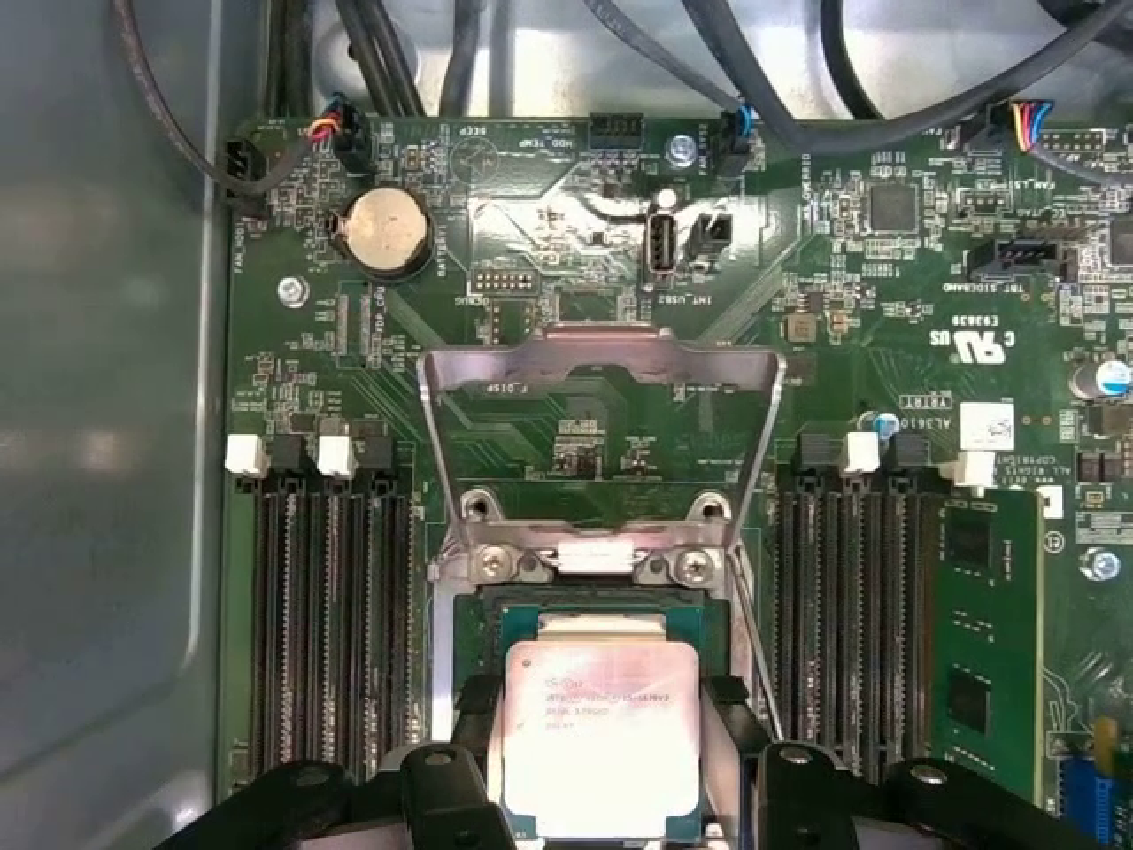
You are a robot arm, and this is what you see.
The estimated depth of the green motherboard from the camera is 16.9 cm.
For the chip located at (891, 199), the width is 1.1 cm.
